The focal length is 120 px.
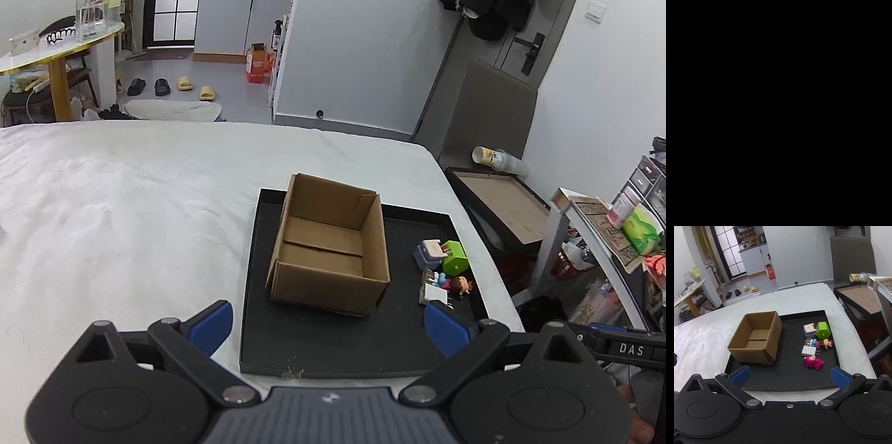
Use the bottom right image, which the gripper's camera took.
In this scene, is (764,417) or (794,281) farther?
(794,281)

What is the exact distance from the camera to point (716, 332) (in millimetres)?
687

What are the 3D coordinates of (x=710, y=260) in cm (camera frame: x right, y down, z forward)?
(-196.6, -197.6, 246.2)

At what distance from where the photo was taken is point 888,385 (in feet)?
0.194

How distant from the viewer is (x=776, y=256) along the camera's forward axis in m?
1.421

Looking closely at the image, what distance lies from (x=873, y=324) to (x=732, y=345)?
71.8 cm

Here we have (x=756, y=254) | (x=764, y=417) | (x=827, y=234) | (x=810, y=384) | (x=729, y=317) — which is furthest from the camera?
(x=756, y=254)

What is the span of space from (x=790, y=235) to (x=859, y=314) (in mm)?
1369

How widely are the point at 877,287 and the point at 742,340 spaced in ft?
1.759

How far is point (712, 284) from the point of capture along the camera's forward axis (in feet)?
5.738

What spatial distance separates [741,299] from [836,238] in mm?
1652

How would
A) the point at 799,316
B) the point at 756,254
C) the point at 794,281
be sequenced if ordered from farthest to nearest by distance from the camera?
the point at 756,254
the point at 794,281
the point at 799,316

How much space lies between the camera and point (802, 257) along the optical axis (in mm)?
1419

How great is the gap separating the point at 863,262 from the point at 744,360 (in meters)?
1.015

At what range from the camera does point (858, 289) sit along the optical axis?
69.4cm

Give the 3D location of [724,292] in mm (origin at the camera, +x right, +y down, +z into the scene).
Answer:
(-1314, -947, 2473)

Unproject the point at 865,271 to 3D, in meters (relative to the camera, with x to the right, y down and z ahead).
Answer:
(0.626, -0.495, 0.714)

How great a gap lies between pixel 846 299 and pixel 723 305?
194.3cm

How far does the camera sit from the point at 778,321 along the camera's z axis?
0.492 meters

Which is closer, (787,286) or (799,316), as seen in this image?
(799,316)

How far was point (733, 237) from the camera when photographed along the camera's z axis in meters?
2.253

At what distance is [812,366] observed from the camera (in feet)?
1.269

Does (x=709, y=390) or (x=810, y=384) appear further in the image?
(x=810, y=384)
